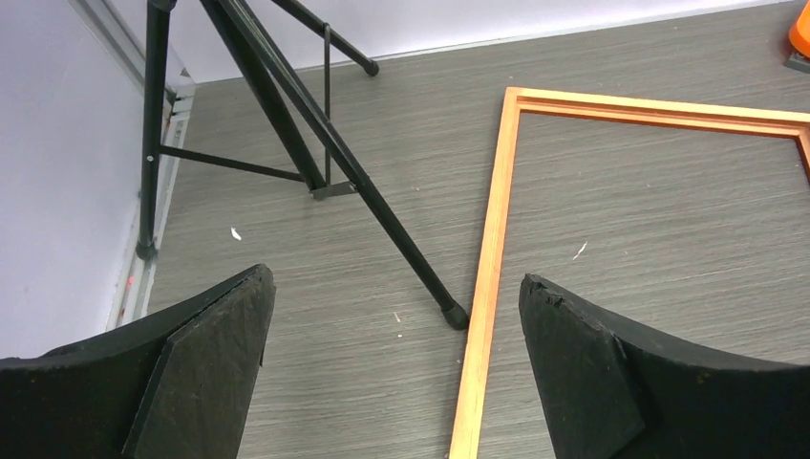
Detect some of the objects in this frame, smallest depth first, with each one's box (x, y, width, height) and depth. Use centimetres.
black tripod: [137, 0, 332, 330]; 29.7 cm
wooden frame: [449, 87, 361, 372]; 30.7 cm

